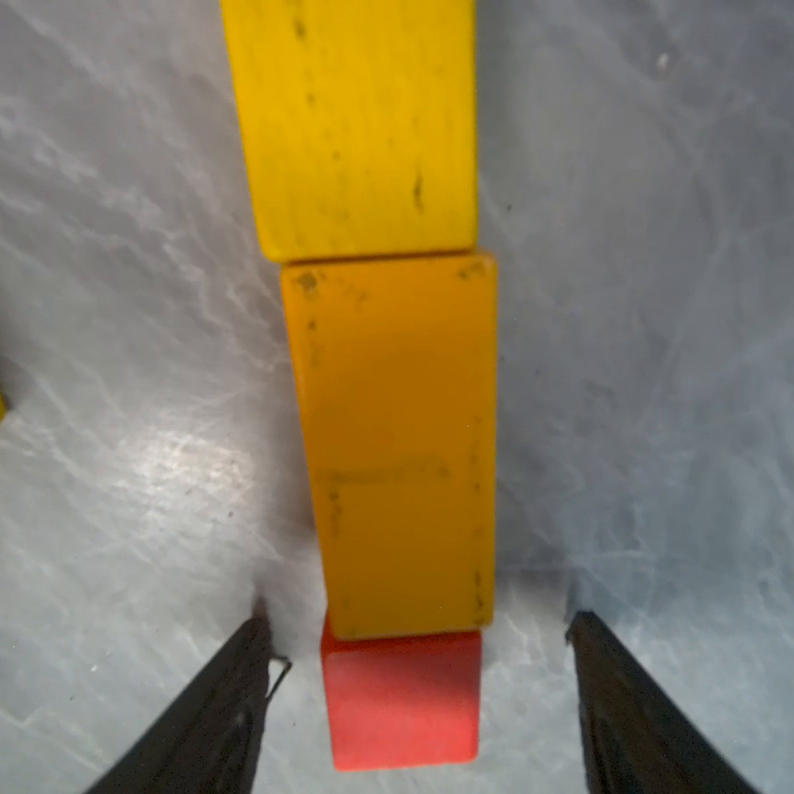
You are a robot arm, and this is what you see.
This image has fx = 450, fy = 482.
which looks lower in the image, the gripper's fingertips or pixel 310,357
The gripper's fingertips.
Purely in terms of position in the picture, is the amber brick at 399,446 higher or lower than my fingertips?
Higher.
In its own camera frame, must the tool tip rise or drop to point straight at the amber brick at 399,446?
Up.
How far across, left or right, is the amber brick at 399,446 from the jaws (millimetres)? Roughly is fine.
Left: 4 millimeters.
